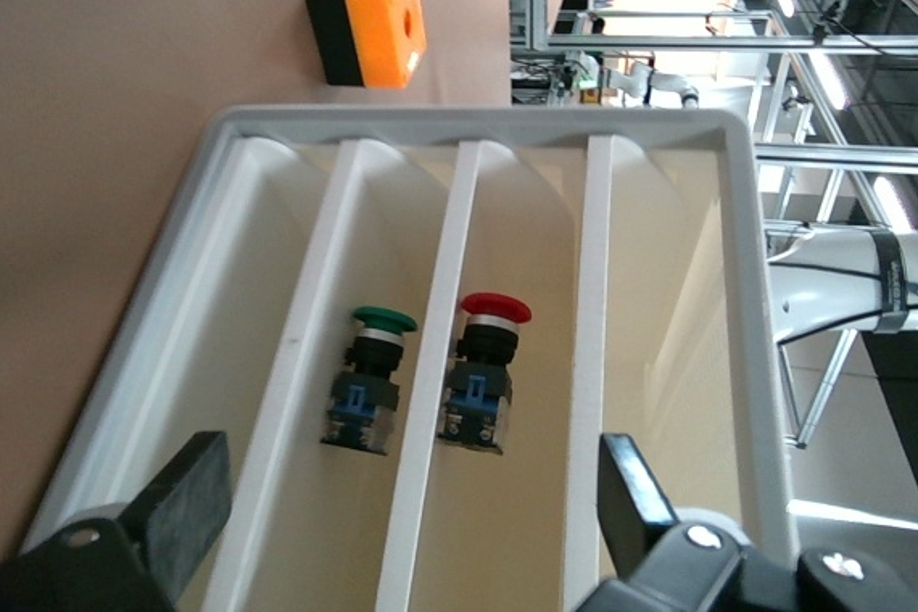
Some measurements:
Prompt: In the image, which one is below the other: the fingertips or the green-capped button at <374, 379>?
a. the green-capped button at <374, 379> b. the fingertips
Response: b

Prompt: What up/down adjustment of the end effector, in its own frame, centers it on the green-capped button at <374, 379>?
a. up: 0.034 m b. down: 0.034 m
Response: b

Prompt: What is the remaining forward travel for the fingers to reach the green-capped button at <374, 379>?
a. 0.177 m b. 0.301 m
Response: a

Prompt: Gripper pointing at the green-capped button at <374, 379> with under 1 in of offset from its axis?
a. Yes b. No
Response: b

